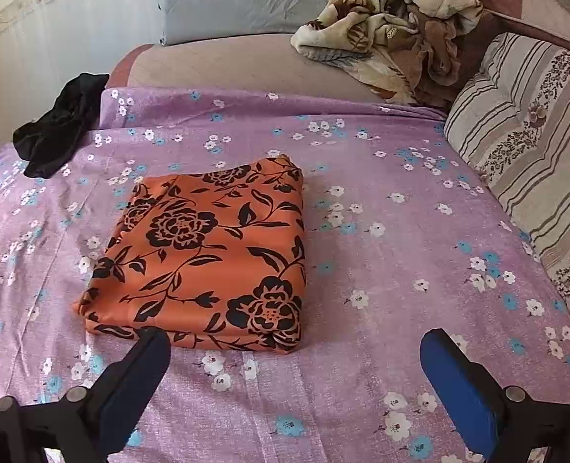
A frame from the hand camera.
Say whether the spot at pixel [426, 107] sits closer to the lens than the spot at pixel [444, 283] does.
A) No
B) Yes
A)
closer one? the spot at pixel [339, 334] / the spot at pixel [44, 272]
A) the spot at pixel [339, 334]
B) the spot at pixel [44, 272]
A)
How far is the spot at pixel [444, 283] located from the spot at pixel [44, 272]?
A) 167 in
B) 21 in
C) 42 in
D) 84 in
B)
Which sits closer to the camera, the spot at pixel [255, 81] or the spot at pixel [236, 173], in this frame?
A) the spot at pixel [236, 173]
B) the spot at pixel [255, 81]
A)
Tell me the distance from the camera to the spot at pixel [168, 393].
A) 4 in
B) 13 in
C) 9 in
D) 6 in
C)
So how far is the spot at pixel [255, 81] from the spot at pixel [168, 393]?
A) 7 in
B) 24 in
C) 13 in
B)
